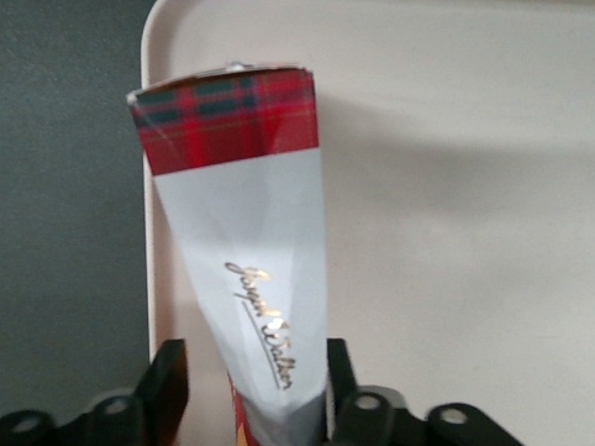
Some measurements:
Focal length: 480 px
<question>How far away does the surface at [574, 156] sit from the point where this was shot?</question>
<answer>9 in</answer>
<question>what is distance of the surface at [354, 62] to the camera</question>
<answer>8 in</answer>
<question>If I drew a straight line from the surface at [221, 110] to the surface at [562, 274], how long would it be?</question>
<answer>8 in</answer>
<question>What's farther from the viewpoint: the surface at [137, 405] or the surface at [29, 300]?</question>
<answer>the surface at [29, 300]</answer>
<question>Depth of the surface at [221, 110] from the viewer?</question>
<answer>4 in</answer>
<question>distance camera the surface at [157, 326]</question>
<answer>8 in</answer>
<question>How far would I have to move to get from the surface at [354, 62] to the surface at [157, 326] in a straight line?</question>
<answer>6 in</answer>
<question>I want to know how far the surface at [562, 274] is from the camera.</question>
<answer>9 in</answer>
